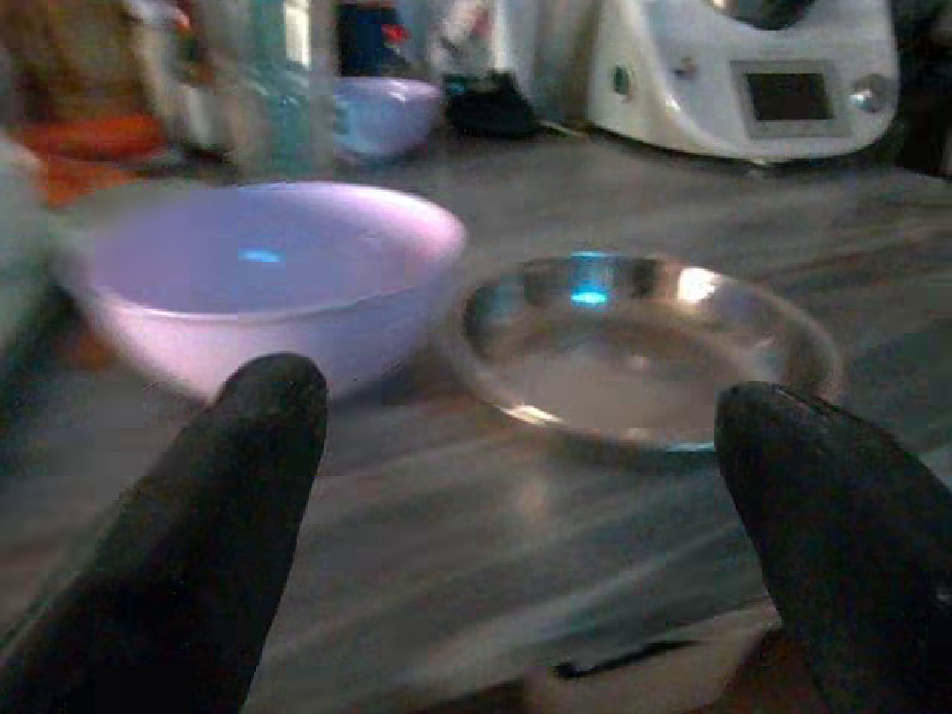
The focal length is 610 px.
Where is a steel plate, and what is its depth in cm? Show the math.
Pixel: (640, 350)
Opposite edges: (448, 329), (841, 376)
Size in pixels = √((841 - 448)² + (376 - 329)²) = 396 px
True size ≈ 16.0 cm
Distance from the camera = focal length × true size / size in pixels = 610 × 16.0 / 396 = 24.6 cm
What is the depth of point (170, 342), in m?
0.20
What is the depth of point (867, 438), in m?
0.08
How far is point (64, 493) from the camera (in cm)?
20.0
